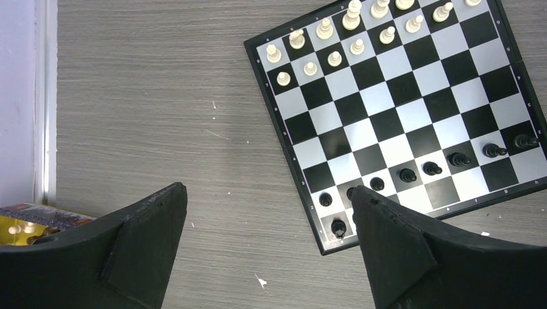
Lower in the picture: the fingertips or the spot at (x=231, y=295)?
The spot at (x=231, y=295) is lower in the picture.
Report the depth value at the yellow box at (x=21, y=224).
39.0 centimeters or so.
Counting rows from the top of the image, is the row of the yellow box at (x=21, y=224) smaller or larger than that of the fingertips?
The row number is larger for the yellow box at (x=21, y=224).
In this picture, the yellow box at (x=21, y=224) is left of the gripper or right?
For the yellow box at (x=21, y=224), it's left.
